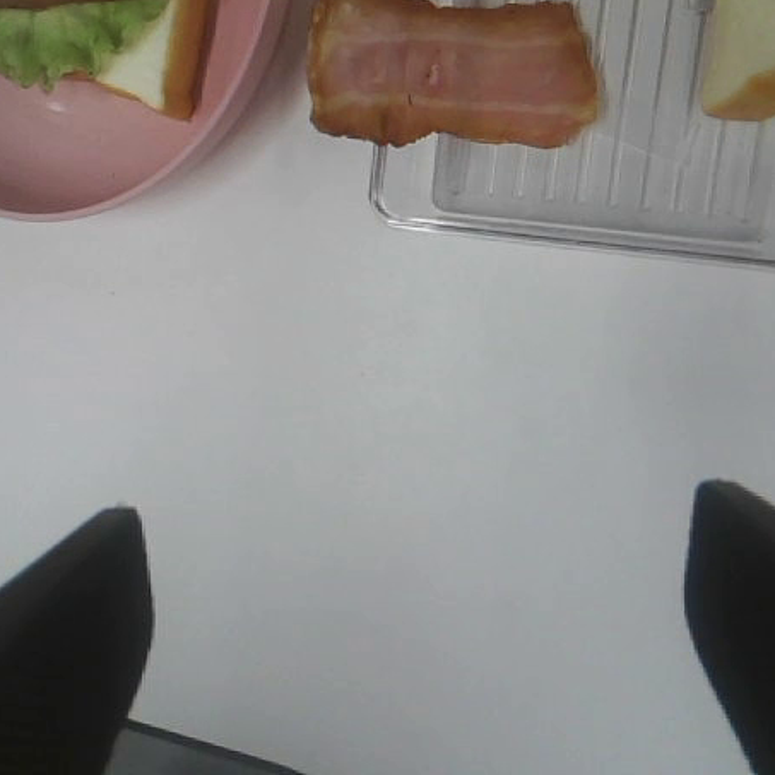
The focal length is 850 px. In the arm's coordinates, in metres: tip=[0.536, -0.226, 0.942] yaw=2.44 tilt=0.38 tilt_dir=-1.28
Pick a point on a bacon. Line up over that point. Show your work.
Bacon: at (454, 70)
Going straight down, the gripper lands at: (563, 338)
Error right in the image ≈ -0.036 m
Error up in the image ≈ 0.091 m
Image right, in the arm's axes = (cos(yaw), sin(yaw)) = (cos(2.44), sin(2.44)) = (-0.764, 0.645)
Image up, in the arm's axes = (-sin(yaw), cos(yaw)) = (-0.645, -0.764)
Move = error right × image right + error up × image up = -0.036 × (-0.764, 0.645) + 0.091 × (-0.645, -0.764) = (-0.031, -0.093) m
Goal = tip + move = (0.536, -0.226) + (-0.031, -0.093) = (0.505, -0.319) m
Length of the move = √((-0.031)² + (-0.093)²) = 0.098 m
Lined up before moving (within 0.02 m)? 0.098 ≥ 0.02, so no
